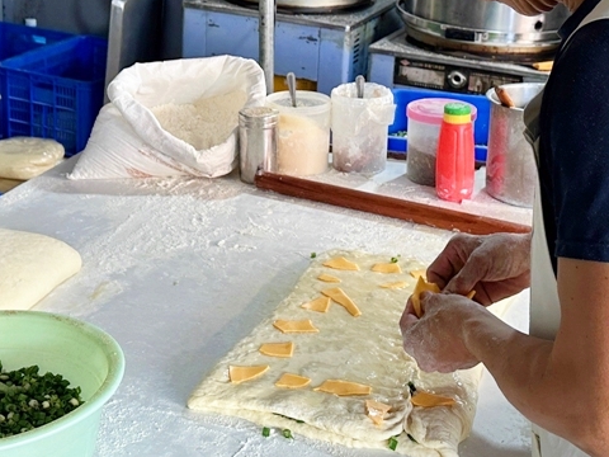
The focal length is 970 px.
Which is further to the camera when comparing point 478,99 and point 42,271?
point 478,99

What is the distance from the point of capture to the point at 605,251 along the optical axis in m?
0.90

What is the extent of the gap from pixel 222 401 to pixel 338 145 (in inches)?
41.6

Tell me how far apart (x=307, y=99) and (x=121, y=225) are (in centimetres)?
59

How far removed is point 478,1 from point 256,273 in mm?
1749

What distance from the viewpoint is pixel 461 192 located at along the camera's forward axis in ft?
7.40

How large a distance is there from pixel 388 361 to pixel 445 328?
0.96 ft

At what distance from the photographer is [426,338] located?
1331 millimetres

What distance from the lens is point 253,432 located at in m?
1.44

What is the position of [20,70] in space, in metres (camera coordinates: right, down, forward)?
(-1.11, -0.62, 3.79)

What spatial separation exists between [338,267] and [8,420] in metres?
0.76

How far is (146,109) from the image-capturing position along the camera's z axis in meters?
2.27

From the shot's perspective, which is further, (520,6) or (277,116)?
(277,116)

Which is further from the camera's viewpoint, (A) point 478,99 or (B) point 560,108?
(A) point 478,99

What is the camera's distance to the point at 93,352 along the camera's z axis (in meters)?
1.41

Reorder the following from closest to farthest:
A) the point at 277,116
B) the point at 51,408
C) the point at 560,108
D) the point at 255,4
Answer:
the point at 560,108, the point at 51,408, the point at 277,116, the point at 255,4

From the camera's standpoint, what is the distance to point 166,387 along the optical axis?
1.54m

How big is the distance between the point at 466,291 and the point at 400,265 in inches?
15.2

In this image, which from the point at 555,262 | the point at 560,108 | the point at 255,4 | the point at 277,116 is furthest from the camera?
the point at 255,4

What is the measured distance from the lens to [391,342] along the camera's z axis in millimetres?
1643

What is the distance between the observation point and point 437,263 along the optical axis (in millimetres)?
1630

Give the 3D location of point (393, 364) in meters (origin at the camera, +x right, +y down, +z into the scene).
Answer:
(0.14, 0.22, 1.57)

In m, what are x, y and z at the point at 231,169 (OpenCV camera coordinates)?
(-0.18, -0.14, 2.36)
